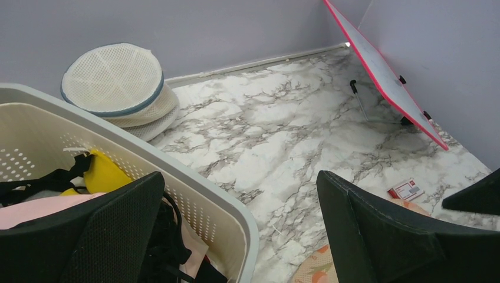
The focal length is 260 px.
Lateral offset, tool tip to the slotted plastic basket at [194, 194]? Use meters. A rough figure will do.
left: 0.06
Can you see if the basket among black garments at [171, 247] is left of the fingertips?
yep
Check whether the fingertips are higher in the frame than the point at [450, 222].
yep
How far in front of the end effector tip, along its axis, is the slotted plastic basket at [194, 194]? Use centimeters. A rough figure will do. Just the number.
6
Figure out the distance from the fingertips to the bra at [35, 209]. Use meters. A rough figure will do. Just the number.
0.28
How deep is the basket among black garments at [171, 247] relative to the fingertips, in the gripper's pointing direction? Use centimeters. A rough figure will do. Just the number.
1
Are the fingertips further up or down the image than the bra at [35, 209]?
up
